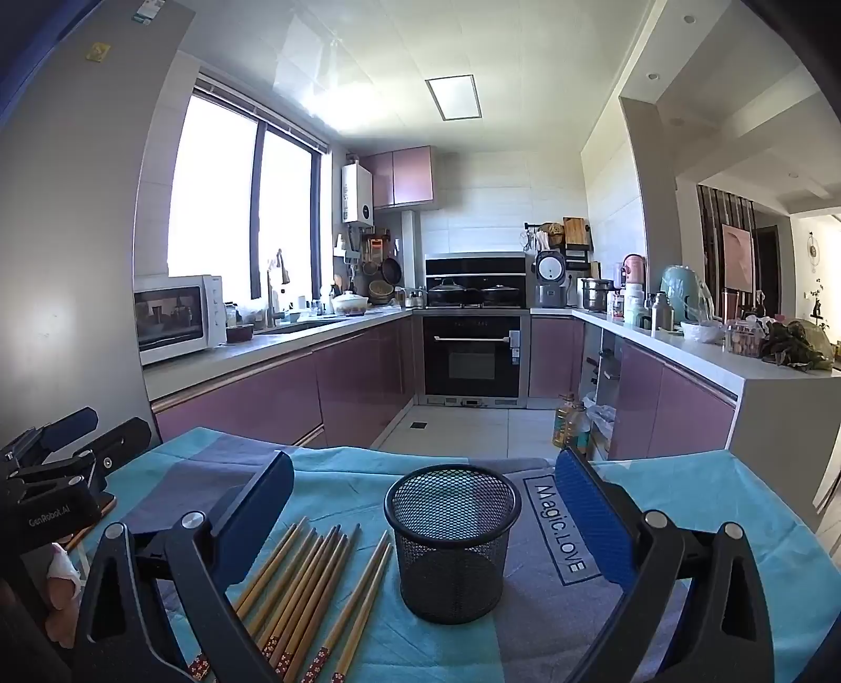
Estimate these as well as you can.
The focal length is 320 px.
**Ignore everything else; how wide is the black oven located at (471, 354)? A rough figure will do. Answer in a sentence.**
The black oven located at (471, 354) has a width of 739 millimeters.

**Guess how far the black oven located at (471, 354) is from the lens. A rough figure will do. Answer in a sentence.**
The distance from the camera to the black oven located at (471, 354) is 2451 millimeters.

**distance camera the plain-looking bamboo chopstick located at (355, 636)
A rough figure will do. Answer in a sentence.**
In this image, the depth of the plain-looking bamboo chopstick located at (355, 636) is roughly 157 millimeters.

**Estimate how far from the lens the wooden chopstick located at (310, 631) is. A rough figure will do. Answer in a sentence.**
The wooden chopstick located at (310, 631) sits 155 millimeters from the camera.

